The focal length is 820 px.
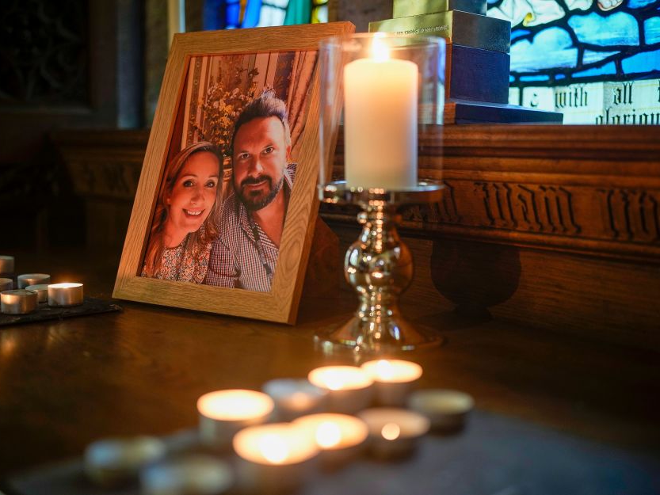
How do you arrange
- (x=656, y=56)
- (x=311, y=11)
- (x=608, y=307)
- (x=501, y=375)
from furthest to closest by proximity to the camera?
(x=311, y=11) > (x=656, y=56) > (x=608, y=307) > (x=501, y=375)

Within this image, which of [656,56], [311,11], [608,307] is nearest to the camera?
[608,307]

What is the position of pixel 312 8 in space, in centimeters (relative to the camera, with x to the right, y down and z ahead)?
(-5, -68, 231)

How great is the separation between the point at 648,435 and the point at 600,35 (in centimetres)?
104

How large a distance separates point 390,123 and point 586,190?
0.94 ft

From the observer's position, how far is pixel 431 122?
1.12m

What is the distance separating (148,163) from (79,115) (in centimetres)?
127

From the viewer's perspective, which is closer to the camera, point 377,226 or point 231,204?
point 377,226

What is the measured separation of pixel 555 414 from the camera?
80cm

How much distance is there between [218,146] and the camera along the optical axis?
132 centimetres

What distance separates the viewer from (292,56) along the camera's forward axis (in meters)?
1.29

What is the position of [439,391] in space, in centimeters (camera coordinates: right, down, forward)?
(11, 14, 82)

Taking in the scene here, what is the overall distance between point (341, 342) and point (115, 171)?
1.35 metres

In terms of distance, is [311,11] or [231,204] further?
[311,11]

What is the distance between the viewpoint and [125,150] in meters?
2.12

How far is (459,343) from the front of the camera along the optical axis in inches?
43.2

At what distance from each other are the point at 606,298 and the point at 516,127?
0.88 ft

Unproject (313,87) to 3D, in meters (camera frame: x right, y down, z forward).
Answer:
(-0.03, -0.25, 1.25)

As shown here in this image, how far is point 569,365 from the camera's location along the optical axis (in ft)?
3.28

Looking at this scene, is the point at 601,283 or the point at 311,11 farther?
the point at 311,11

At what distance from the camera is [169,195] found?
1.35m

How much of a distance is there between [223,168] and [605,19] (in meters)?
0.81

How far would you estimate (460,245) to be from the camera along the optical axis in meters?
1.31
